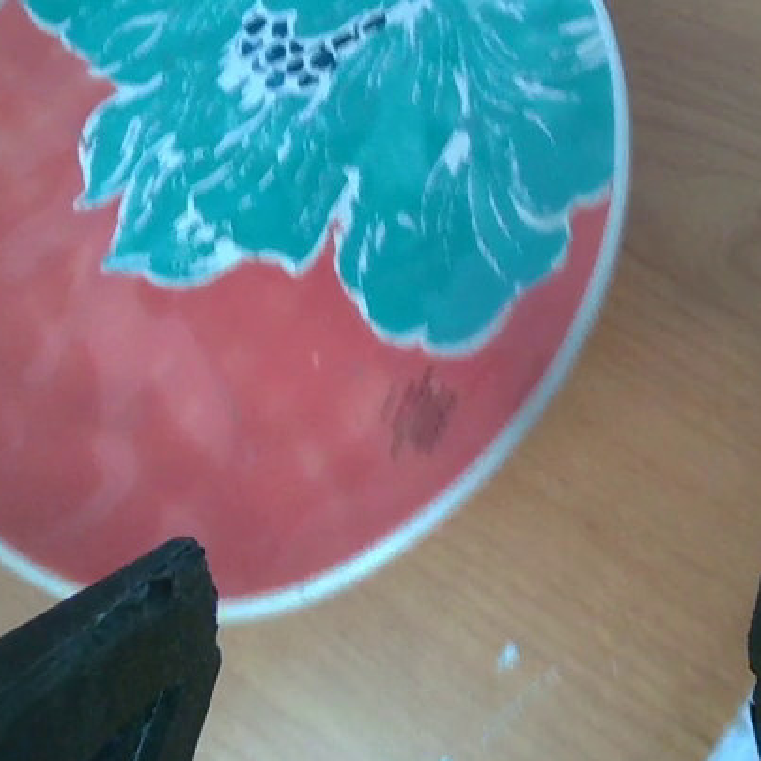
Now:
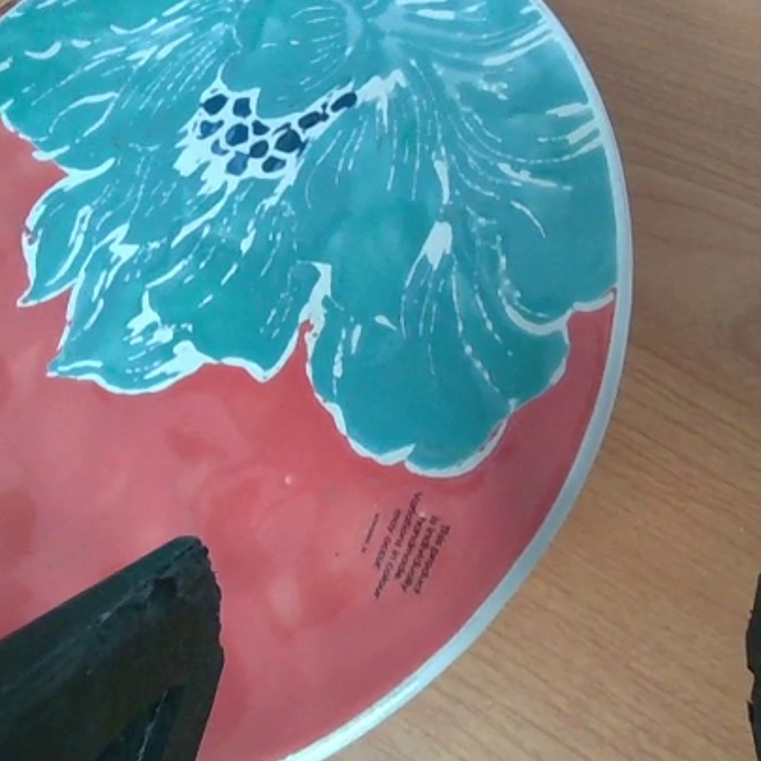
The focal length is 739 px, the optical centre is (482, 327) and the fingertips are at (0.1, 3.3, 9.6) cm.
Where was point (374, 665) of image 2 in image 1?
[389, 510]
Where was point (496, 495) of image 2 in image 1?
[500, 368]
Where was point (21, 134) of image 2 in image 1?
[78, 52]
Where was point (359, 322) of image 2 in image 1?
[383, 220]
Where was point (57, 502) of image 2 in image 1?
[111, 379]
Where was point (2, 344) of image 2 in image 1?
[61, 241]
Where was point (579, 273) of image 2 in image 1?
[582, 174]
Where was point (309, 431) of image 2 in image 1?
[335, 315]
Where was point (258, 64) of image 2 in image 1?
out of view
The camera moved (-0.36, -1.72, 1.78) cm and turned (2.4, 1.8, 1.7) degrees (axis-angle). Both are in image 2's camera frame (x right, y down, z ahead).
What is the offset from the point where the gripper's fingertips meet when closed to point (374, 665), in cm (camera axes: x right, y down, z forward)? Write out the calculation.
In image 1: (389, 510)
Lens distortion: small
Without the rotation = (389, 510) rotated by (-2.4, -1.8, -1.7) degrees = (370, 547)
Parallax in y = 547 − 665 = -118 px
Pixels from centre = 547 − 327 = 220 px
Depth = (focal length × move down − pixels from centre × move ahead) / parallax = (739 × (-1.72) − 220 × 1.78) / (-118) = (-1271.08 − 391.6) / (-118) = -1662.68 / (-118) = 14.1 cm
Right of the camera = (x − centre x) × depth / focal length = (374 − 482) × 14.1 / 739 = -2.1 cm
Down from the camera = (y − centre y) × depth / focal length = (665 − 327) × 14.1 / 739 = 6.4 cm
Offset = (right, down, depth) − fingertips = (-2.1, 6.4, 14.1) − (0.1, 3.3, 9.6) = (-2.2, 3.1, 4.5) cm
Between the fingers? no
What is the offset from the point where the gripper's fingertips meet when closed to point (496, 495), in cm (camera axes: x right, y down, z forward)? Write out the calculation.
In image 1: (500, 368)
Lens distortion: small
Without the rotation = (500, 368) rotated by (-2.4, -1.8, -1.7) degrees = (478, 399)
Parallax in y = 399 − 495 = -96 px
Pixels from centre = 399 − 327 = 72 px
Depth = (focal length × move down − pixels from centre × move ahead) / parallax = (739 × (-1.72) − 72 × 1.78) / (-96) = (-1271.08 − 128.16) / (-96) = -1399.24 / (-96) = 14.6 cm
Right of the camera = (x − centre x) × depth / focal length = (496 − 482) × 14.6 / 739 = 0.3 cm
Down from the camera = (y − centre y) × depth / focal length = (495 − 327) × 14.6 / 739 = 3.3 cm
Offset = (right, down, depth) − fingertips = (0.3, 3.3, 14.6) − (0.1, 3.3, 9.6) = (0.2, 0.0, 5.0) cm
Between the fingers? no
